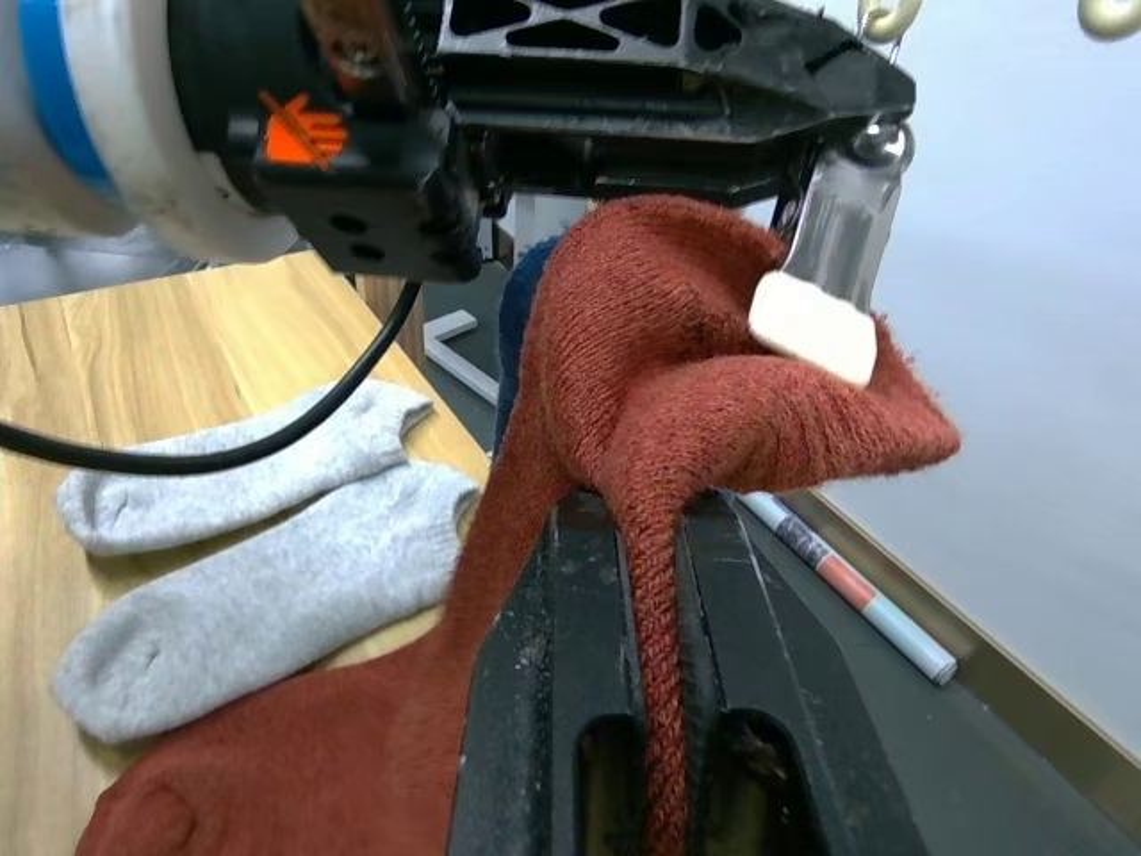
Is the breadth of the metal clip at (x=849, y=204) smaller than 3.3 centimetres? Return JSON.
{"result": true}
Looking at this picture, how long is the metal clip at (x=849, y=204), in centimeters? Return JSON.
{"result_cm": 2.6}
